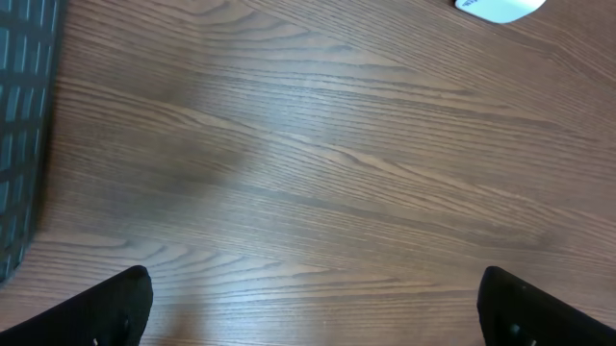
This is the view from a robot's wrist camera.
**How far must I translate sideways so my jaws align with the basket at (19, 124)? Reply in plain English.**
The TCP must translate sideways to align with the basket at (19, 124), by 8.9 in to the left.

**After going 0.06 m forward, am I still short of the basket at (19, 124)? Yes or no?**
Yes

